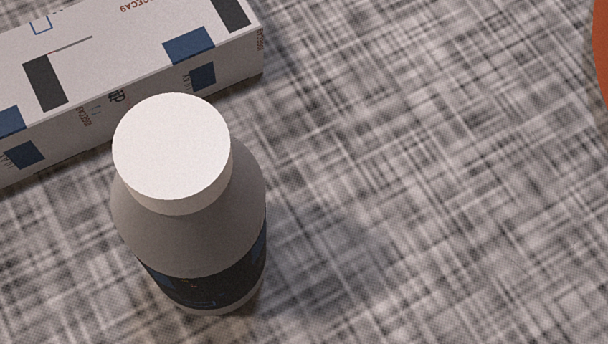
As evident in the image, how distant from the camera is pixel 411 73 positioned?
322mm

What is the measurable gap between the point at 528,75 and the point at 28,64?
0.23 m

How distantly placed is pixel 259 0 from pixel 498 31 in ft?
0.40

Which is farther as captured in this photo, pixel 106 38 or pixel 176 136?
pixel 106 38

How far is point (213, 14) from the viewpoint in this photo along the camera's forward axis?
28.2 centimetres

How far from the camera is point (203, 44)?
276 millimetres

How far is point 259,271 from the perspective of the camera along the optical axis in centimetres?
25.7

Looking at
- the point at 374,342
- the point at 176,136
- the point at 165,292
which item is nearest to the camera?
the point at 176,136

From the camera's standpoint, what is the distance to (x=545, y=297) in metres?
0.28

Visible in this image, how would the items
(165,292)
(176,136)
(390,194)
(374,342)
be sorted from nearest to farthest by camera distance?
(176,136)
(165,292)
(374,342)
(390,194)

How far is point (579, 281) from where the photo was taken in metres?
0.29

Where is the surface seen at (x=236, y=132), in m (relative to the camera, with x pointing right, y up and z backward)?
(-0.032, 0.018, -0.306)

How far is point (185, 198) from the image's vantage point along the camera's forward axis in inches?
6.42

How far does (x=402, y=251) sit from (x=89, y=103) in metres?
0.15

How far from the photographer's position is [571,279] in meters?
0.29

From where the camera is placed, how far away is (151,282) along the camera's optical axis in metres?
0.28

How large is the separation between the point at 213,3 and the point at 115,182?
117 mm

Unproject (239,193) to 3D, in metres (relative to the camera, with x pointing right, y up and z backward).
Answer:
(-0.019, -0.006, -0.188)

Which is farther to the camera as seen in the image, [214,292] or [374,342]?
[374,342]

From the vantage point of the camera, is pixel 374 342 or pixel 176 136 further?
pixel 374 342

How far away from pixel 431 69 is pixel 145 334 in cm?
18.3

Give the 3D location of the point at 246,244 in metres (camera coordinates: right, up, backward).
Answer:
(-0.018, -0.022, -0.200)
